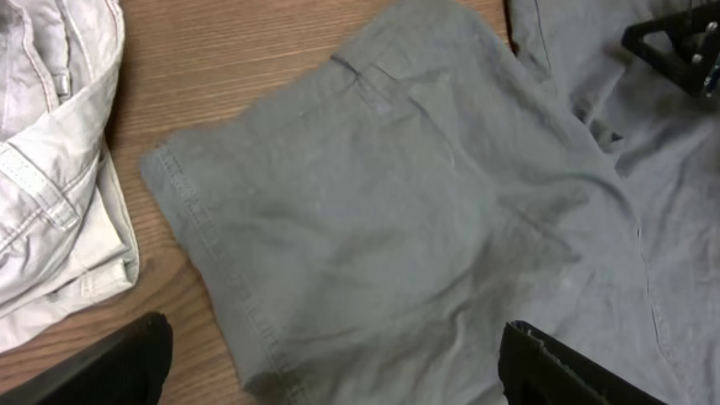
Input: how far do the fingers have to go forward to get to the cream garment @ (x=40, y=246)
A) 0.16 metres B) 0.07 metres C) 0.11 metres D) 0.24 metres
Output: C) 0.11 metres
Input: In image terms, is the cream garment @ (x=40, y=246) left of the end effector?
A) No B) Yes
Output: B) Yes
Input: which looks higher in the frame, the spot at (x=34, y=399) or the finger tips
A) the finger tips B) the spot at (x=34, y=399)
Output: A) the finger tips
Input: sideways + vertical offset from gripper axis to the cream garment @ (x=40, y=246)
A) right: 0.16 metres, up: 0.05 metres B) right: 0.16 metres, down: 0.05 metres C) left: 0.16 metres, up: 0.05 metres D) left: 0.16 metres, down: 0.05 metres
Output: D) left: 0.16 metres, down: 0.05 metres
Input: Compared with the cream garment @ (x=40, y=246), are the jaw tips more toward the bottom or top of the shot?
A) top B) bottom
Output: B) bottom
